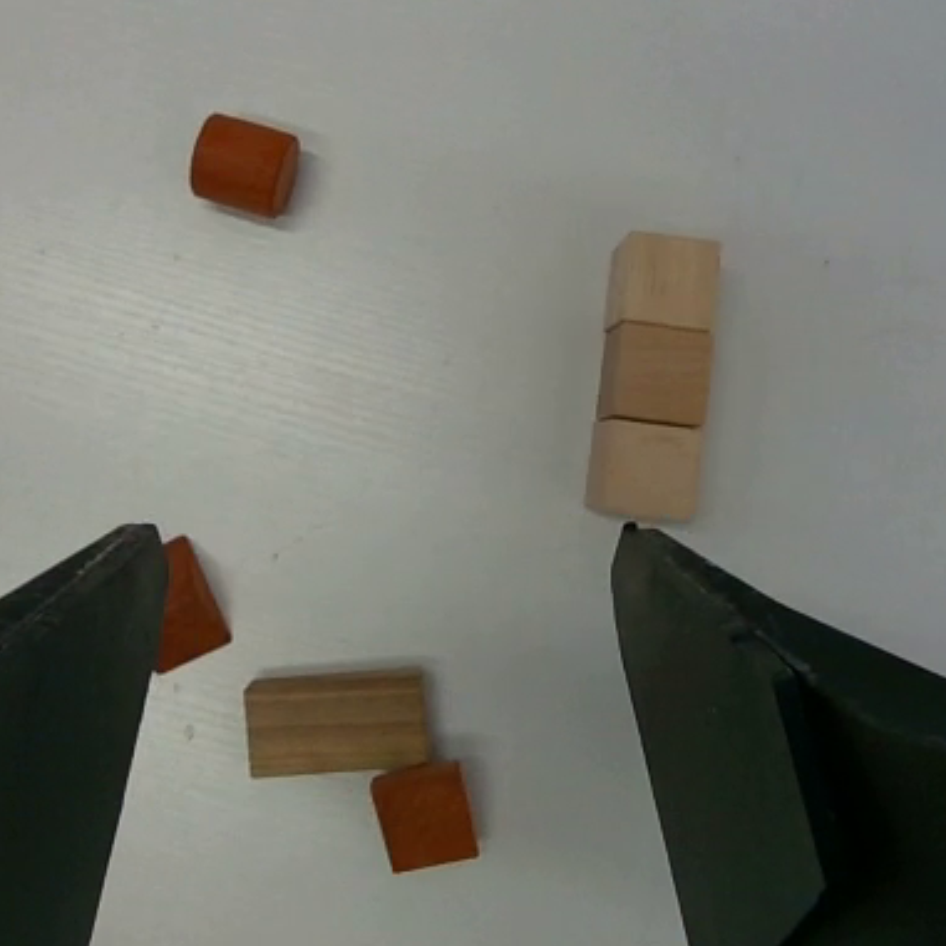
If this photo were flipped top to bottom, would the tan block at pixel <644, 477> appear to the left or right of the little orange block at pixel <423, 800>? right
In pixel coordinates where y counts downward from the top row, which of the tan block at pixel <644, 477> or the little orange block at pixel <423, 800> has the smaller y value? the tan block
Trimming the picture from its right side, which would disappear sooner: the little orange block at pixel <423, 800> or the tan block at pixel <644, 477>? the tan block
